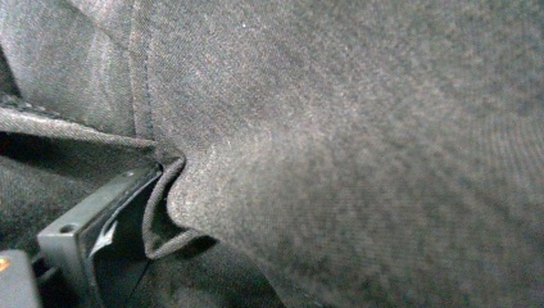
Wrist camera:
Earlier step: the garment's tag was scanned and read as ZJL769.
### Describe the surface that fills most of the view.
It is a dark grey woven fabric with folds and a stitched seam.

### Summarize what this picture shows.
A close-up of dark grey cloth with a seam and folds, with a dark gripper part against it at the lower left.

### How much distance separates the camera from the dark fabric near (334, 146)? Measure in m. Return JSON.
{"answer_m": 0.088}

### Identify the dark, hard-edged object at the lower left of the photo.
It looks like part of the gripper, probably one of its jaws or fingers.

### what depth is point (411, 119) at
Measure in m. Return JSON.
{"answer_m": 0.085}

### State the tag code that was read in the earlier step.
ZJL769

